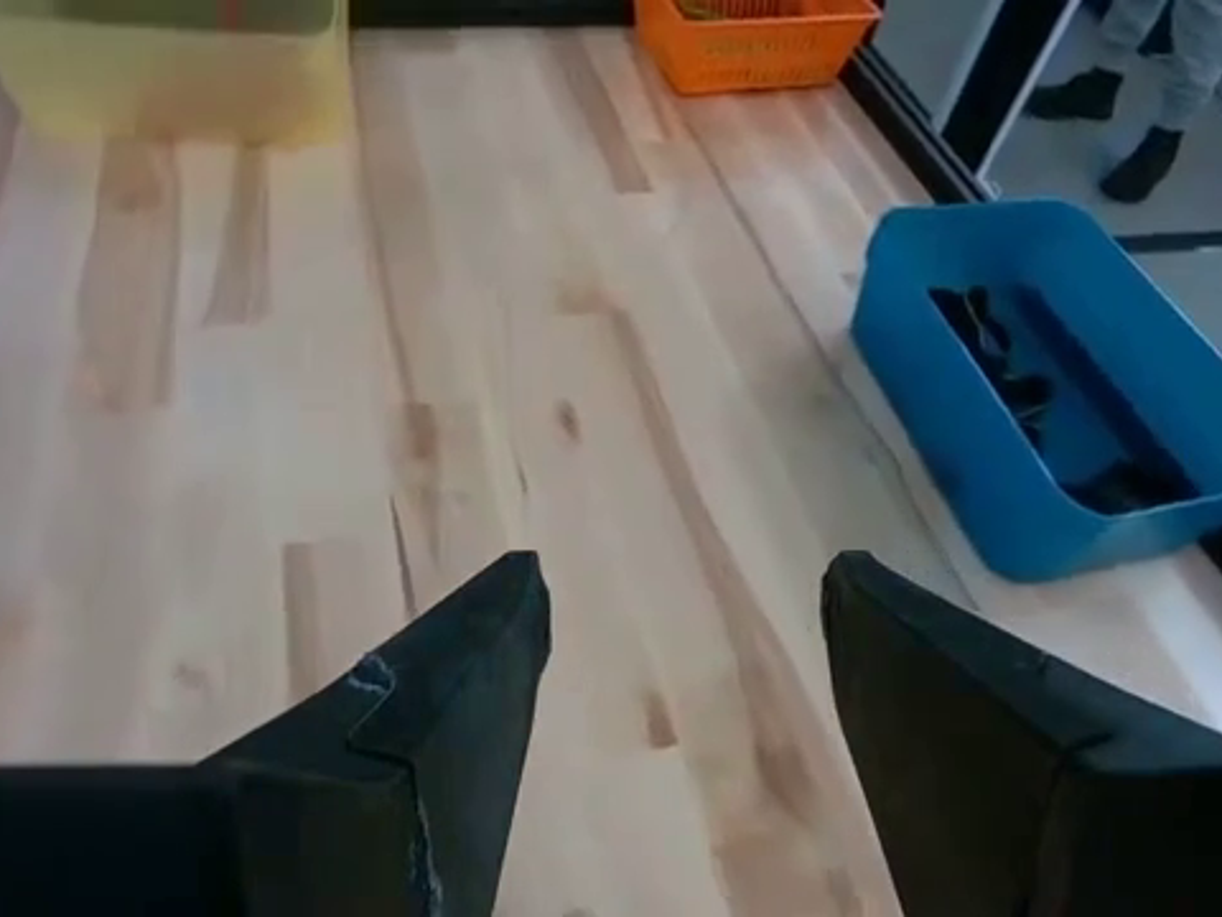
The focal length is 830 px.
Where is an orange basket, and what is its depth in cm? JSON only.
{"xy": [729, 47], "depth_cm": 54.3}
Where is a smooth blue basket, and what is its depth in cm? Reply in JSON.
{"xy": [1027, 243], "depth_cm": 44.4}
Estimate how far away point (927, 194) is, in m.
0.535
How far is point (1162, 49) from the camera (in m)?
2.664
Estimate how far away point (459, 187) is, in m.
0.479
